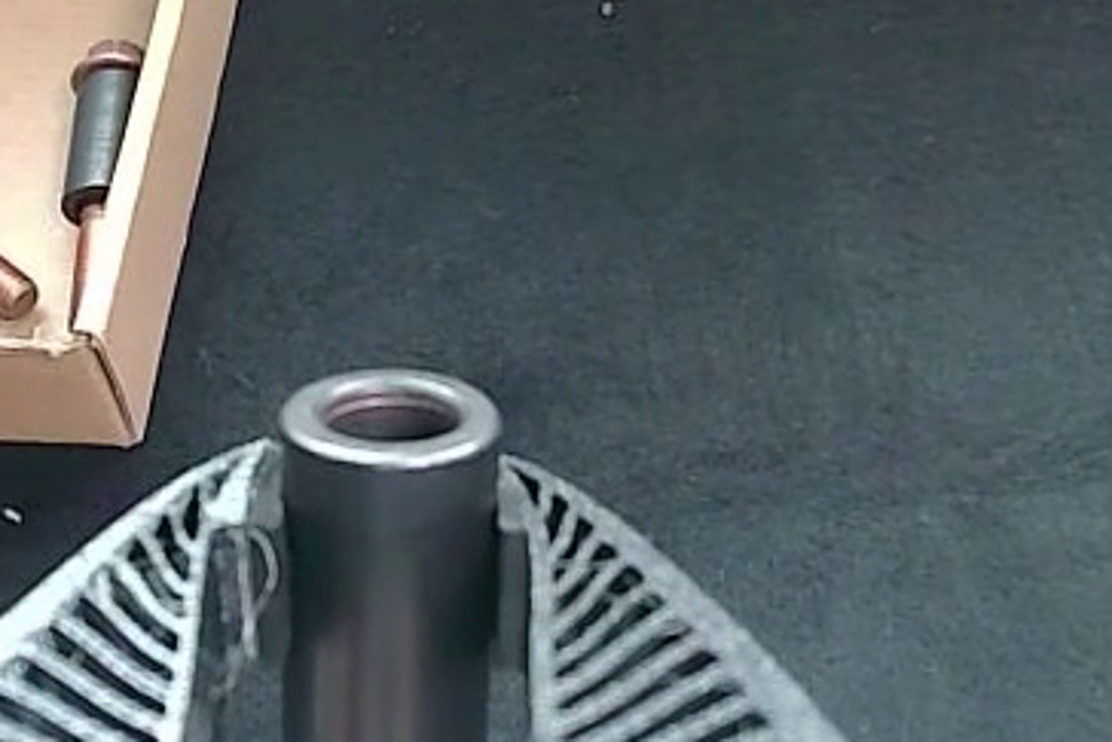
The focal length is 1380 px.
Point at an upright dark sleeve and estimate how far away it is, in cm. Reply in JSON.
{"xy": [386, 606], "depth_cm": 12.0}
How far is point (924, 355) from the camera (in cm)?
28.7
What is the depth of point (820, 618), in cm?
25.6
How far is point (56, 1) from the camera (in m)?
0.354
